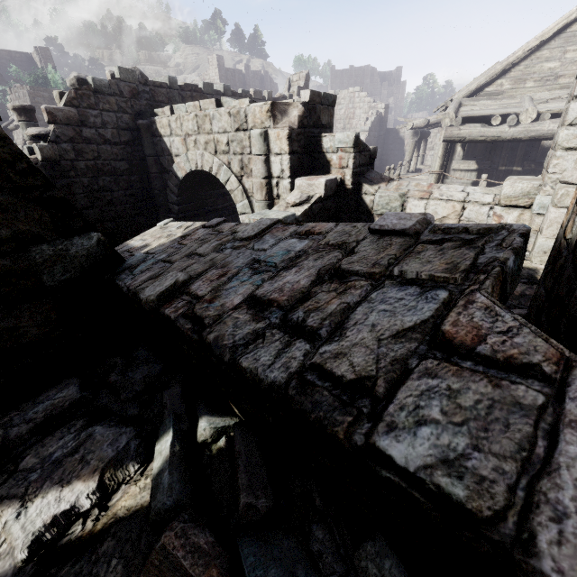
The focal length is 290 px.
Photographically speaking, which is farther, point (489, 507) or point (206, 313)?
point (206, 313)

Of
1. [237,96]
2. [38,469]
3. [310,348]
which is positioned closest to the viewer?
[310,348]

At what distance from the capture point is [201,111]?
7266 mm

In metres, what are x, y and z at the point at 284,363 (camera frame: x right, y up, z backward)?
(-0.02, -0.29, -1.11)

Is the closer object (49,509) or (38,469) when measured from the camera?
(49,509)

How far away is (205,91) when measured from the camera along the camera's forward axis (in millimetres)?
10344

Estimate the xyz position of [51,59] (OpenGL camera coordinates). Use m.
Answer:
(-32.56, 31.56, -39.69)

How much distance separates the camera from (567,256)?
1614 millimetres

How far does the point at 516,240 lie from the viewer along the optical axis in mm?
1250

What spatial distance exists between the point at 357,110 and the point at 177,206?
25305mm

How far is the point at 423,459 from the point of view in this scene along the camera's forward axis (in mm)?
688

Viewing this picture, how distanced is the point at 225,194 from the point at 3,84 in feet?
146

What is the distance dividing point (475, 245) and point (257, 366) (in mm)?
1107

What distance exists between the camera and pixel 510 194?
204 inches

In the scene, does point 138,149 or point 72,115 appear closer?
point 72,115

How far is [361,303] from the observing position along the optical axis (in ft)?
4.10

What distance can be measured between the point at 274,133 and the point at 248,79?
3982 cm

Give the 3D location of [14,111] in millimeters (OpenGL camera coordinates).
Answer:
(-8195, 5306, -8641)

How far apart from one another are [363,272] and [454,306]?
0.47 m

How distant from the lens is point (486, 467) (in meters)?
0.63

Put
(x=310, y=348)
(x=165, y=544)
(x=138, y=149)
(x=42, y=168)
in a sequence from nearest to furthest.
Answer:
(x=310, y=348) → (x=165, y=544) → (x=42, y=168) → (x=138, y=149)

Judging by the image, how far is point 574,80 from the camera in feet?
15.4

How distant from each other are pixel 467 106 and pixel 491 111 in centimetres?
146
